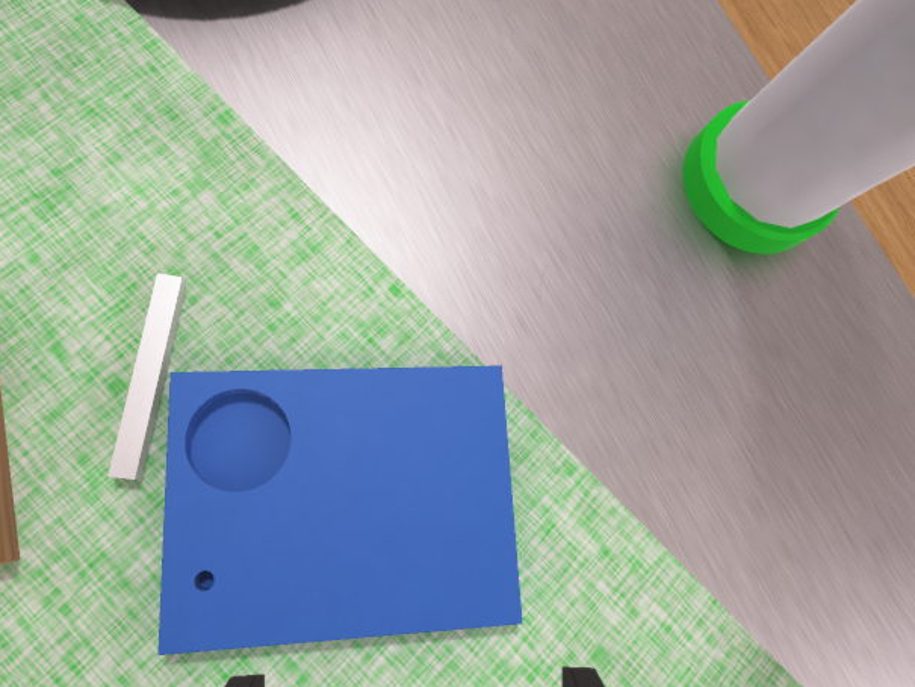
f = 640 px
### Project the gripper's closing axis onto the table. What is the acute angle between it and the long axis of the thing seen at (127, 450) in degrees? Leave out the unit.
82

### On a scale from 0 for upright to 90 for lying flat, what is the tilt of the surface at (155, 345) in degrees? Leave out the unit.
90

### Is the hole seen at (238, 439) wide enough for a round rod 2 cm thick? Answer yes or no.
yes

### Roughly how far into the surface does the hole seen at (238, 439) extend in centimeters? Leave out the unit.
1

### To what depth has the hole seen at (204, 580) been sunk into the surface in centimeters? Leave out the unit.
1

